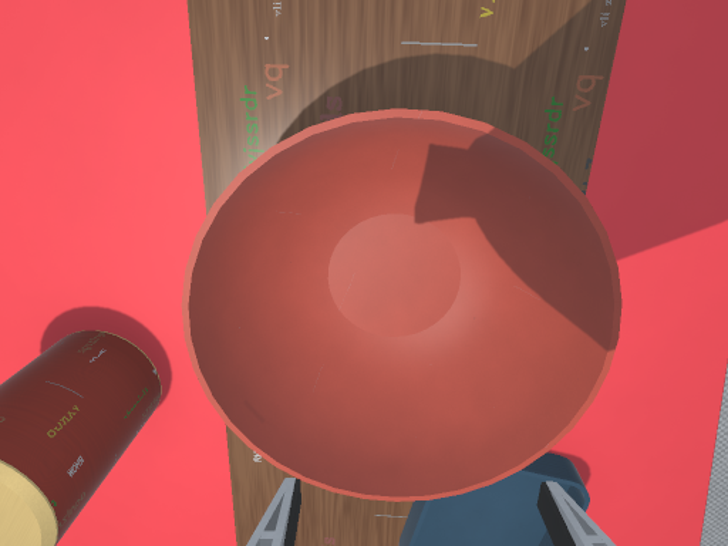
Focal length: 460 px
How far off is the tray at [495, 509] from whoever took this picture? Round it. Reply in plain English.
I'd estimate 32 centimetres.
Is the point at [654, 545] nearer to the camera than the bowl at [401, 304], or the other way round? Reply in plain English.
It's the bowl at [401, 304].
How far off is the can at [68, 430] from whoever took this picture? Round it. Reply in plain English.
Somewhere near 22 centimetres.
